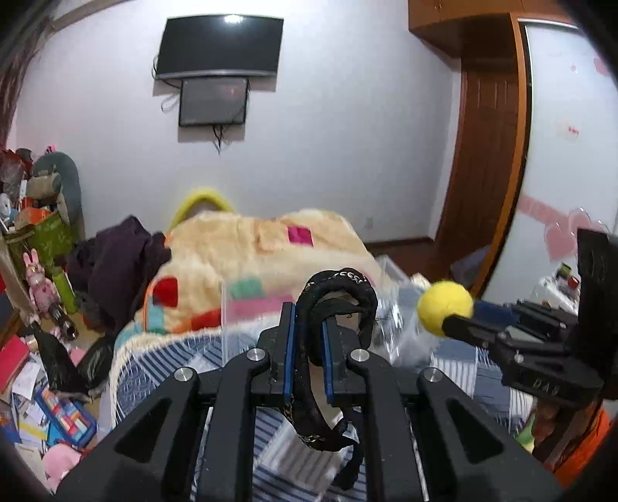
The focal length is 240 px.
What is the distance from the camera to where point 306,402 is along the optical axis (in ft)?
0.313

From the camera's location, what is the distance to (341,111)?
1.416m

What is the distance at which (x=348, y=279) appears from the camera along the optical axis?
0.130 metres

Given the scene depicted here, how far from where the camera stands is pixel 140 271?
52.0cm

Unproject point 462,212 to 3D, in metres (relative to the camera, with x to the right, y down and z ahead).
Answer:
(1.424, -0.347, 1.873)

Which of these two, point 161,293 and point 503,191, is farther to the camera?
point 503,191

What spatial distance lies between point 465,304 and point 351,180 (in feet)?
5.398

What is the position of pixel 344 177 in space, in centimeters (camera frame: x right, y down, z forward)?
(25.1, -52.3, 165.7)

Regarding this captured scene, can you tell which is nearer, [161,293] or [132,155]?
[161,293]

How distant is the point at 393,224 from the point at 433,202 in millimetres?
556

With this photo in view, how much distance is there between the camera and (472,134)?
158.6 centimetres

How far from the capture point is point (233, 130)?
1239 millimetres

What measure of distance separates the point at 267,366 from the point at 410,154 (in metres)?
2.091

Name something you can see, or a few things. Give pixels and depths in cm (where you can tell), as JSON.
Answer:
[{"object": "wall screen", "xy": [220, 46]}, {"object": "white cloth pouch", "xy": [340, 297], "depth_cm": 13.0}, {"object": "wooden door", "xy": [490, 154], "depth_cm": 146.0}, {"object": "cream plush blanket", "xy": [262, 266], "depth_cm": 64.8}]

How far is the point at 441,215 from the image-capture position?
2120 millimetres

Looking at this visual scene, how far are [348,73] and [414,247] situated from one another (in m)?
1.661

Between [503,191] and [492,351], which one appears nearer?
[492,351]

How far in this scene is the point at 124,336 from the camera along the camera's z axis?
442mm
